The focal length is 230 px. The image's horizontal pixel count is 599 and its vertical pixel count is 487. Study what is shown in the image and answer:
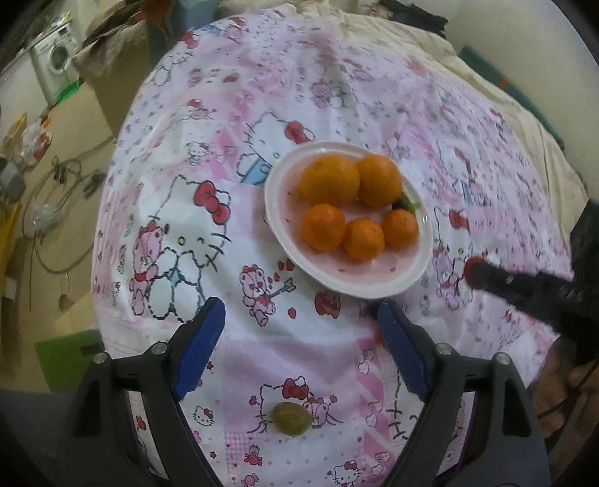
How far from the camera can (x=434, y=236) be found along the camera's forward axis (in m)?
0.258

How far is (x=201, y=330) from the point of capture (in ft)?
0.274

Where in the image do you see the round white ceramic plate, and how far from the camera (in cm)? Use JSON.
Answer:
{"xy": [300, 262], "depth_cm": 19.2}

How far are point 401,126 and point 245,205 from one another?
294 millimetres

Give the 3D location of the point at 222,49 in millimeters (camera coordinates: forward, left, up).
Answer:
(292, 143, 346)

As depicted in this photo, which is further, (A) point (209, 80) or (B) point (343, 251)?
(A) point (209, 80)

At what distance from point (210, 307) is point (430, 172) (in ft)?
1.136

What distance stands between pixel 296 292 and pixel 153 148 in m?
0.247

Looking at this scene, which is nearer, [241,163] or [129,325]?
[129,325]

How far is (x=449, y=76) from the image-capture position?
0.650m

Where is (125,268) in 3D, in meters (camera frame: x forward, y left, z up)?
(0.171, 0.166, -0.026)

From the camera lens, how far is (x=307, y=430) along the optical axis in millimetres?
148

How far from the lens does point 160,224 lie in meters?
0.184

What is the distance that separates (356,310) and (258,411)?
13.0 cm

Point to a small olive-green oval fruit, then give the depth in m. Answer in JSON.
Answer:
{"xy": [291, 418], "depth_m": 0.135}

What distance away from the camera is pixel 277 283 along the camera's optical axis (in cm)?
20.2

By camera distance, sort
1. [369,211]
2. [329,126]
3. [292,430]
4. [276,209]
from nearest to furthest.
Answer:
[292,430]
[276,209]
[369,211]
[329,126]

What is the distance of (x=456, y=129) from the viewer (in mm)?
370

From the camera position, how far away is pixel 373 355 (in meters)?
0.194
